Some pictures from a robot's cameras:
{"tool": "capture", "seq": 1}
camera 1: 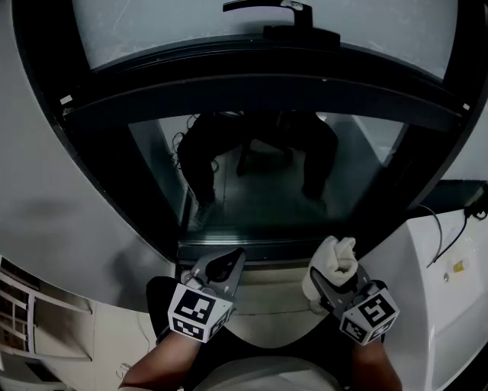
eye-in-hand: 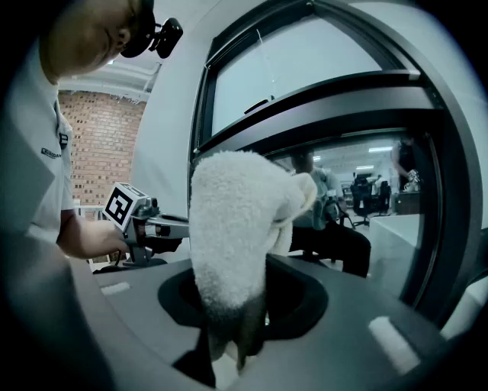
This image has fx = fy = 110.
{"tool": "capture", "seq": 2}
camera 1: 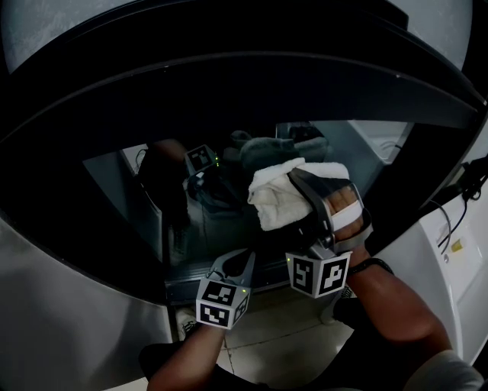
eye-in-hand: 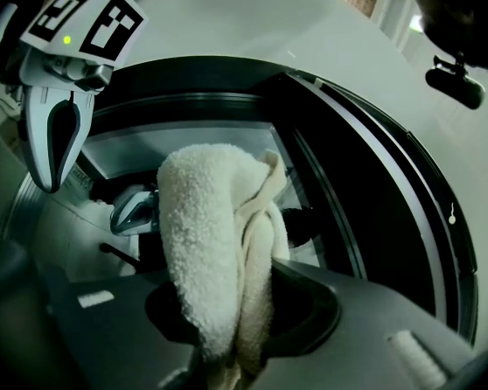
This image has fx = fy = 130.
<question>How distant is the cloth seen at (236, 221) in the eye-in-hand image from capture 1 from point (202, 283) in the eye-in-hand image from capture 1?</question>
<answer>2.1 inches</answer>
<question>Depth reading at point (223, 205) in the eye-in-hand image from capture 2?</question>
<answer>2.5 inches</answer>
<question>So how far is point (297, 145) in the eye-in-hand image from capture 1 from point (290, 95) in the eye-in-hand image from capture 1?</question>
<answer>5.7 inches</answer>
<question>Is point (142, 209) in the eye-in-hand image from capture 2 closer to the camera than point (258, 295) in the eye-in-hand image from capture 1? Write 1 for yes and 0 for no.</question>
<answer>0</answer>
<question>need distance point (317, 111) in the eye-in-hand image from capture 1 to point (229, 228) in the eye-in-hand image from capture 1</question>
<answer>12.5 inches</answer>
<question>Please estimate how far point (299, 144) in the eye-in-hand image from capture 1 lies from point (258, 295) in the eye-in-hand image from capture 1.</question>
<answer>14.6 inches</answer>
